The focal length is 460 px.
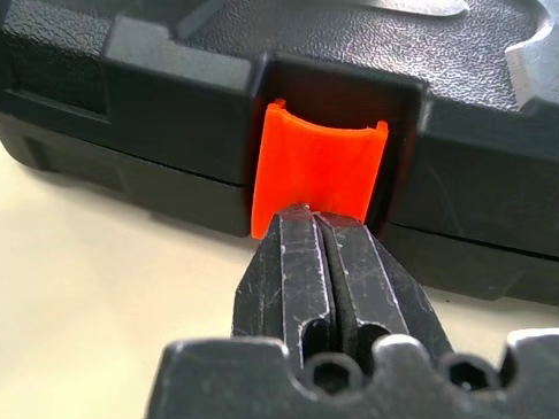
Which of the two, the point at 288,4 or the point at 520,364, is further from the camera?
the point at 288,4

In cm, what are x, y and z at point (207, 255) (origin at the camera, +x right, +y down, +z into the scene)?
(-2.1, 1.3, 13.1)

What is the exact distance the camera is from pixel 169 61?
10.3 cm

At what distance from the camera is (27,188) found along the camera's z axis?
13.9 centimetres

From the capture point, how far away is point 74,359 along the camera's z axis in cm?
10.5

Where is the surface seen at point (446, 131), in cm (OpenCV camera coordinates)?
(3.4, -1.6, 9.3)

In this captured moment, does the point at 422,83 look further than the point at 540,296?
No

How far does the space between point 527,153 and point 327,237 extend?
0.145 feet

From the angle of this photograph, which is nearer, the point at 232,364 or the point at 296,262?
the point at 232,364

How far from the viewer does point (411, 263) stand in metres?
0.121

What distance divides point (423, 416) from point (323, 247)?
41 mm

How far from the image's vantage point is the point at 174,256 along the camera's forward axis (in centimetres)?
12.9

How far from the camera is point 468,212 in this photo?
10.3 cm

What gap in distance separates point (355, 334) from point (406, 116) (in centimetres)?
5.6

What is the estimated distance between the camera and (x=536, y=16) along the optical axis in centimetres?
13.1

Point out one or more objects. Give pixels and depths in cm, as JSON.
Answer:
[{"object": "small orange latch", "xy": [319, 170], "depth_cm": 10.2}]

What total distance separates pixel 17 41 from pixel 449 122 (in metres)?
0.103

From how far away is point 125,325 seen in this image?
113 mm
